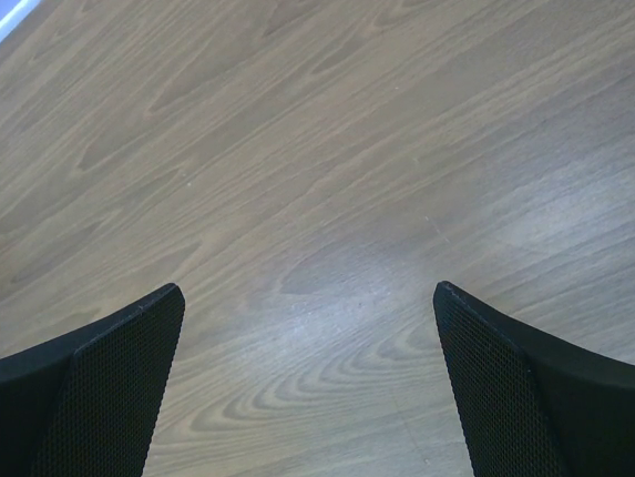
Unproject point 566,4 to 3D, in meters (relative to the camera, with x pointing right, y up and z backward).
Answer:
(0.150, 0.141, -0.256)

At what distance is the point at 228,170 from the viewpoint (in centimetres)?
35.9

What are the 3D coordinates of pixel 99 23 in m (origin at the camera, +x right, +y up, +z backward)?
(-0.233, 0.229, -0.461)

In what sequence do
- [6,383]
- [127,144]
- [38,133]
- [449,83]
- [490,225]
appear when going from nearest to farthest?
[6,383], [490,225], [449,83], [127,144], [38,133]

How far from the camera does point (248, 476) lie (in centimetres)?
32.1

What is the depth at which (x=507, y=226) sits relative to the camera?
10.17 inches

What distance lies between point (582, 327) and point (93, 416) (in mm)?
240

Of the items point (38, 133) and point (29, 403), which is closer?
point (29, 403)

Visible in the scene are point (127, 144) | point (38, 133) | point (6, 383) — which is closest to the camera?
point (6, 383)

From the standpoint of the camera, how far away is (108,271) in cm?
41.3

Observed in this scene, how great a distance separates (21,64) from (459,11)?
0.51m

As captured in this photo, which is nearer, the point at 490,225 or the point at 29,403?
the point at 29,403

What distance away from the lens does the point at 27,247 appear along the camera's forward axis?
1.560 ft

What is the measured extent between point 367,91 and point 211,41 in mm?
165

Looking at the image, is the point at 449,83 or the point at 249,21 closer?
the point at 449,83

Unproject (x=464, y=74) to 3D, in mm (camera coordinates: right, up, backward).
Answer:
(96, 106, -279)

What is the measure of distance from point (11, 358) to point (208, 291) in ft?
0.88

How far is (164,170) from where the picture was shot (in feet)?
1.29

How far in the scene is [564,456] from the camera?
2.72 inches

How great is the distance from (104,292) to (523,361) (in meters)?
0.41

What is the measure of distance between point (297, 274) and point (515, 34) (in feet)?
0.70

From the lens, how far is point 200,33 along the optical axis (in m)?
0.39

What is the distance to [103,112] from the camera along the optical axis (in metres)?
0.44
